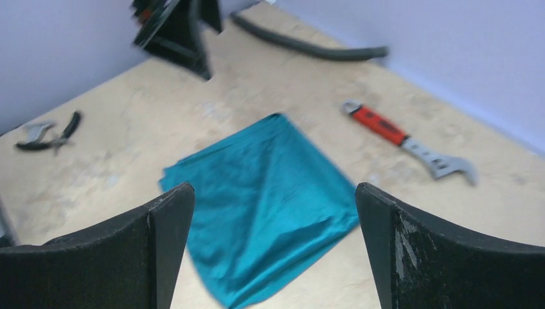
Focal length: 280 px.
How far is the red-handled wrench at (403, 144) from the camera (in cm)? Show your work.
Real span ≈ 23.6 cm
Edge pixels: (348, 115), (476, 183)
Span in pixels = √((476 − 348)² + (183 − 115)²) = 145 px
Distance = focal length × real span / span in pixels = 280 × 23.6 / 145 = 45.6 cm
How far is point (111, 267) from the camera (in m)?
0.076
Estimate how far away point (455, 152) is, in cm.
48.1
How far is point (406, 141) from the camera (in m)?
0.482
